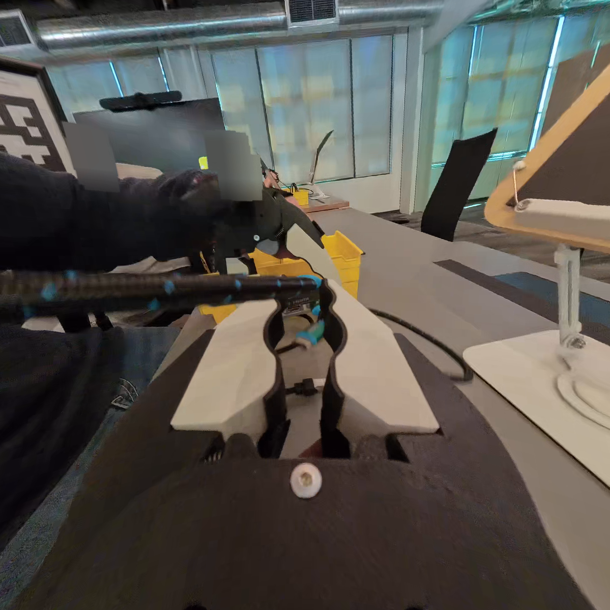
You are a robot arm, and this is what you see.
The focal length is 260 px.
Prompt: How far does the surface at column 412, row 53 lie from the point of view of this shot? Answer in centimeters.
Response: 412.1 centimeters

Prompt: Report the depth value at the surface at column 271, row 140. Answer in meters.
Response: 4.391 meters

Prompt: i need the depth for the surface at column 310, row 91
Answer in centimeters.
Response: 428.4 centimeters

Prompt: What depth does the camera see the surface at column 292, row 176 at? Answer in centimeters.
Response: 476.4 centimeters

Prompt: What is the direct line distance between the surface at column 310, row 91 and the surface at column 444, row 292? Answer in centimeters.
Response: 519.0 centimeters

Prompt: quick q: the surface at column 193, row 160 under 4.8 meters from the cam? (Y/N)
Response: Y

